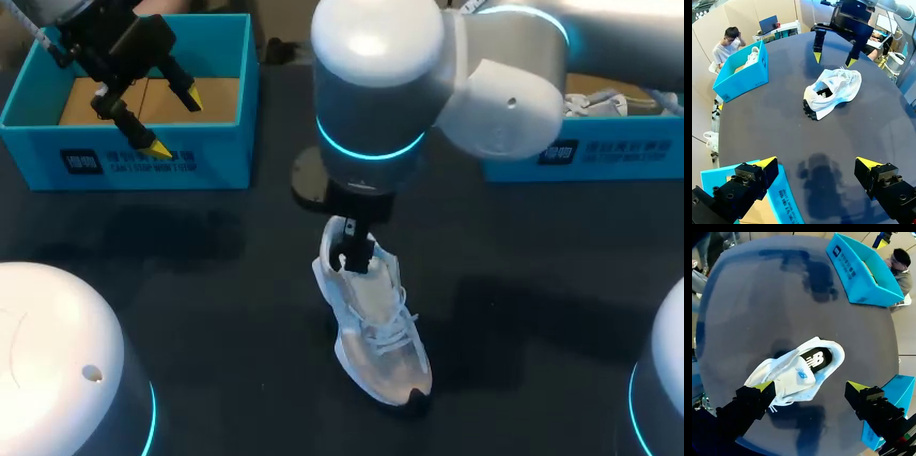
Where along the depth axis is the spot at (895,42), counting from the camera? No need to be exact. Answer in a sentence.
The distance from the camera to the spot at (895,42) is 1488mm.
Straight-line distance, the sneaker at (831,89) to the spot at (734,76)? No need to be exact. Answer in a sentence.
From the sneaker at (831,89) to the spot at (734,76) it is 448mm.
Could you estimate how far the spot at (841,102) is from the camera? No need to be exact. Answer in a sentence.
Relative to the camera, the spot at (841,102) sits at a depth of 412mm.
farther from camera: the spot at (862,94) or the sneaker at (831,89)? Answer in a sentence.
Of the spot at (862,94) and the sneaker at (831,89), the more remote from the camera is the spot at (862,94).
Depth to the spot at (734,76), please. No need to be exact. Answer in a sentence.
From where the picture was taken, the spot at (734,76) is about 426mm away.
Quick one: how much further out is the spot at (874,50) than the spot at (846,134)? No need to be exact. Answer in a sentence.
Along the optical axis, the spot at (874,50) is offset behind the spot at (846,134) by 628mm.
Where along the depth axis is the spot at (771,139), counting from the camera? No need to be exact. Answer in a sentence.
The spot at (771,139) sits 378mm from the camera.
